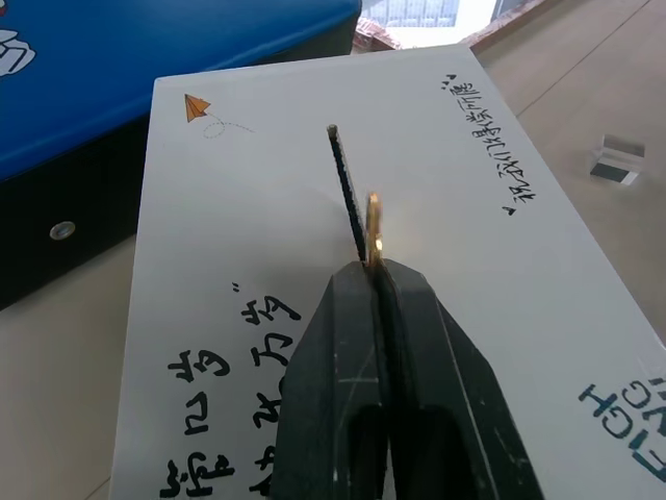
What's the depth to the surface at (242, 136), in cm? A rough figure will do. 13 cm
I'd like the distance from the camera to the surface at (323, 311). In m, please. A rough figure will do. 0.08 m
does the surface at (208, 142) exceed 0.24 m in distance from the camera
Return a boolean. false
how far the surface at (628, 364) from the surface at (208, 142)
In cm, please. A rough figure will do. 13 cm
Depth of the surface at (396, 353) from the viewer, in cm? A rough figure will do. 7 cm
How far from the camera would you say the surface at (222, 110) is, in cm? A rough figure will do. 14 cm
